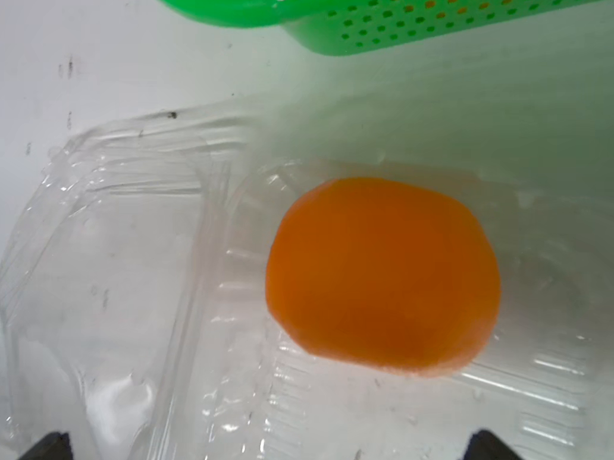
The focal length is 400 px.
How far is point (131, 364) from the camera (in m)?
0.23
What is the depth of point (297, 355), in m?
0.19
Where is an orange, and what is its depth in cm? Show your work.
Location: (384, 282)
Edge pixels: (270, 251), (499, 297)
Span in the image = √((499 - 270)² + (297 - 251)²) = 234 px
Physical span ≈ 7.1 cm
Distance = focal length × physical span / span in the image = 400 × 7.1 / 234 = 12.1 cm
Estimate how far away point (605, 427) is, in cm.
14.4
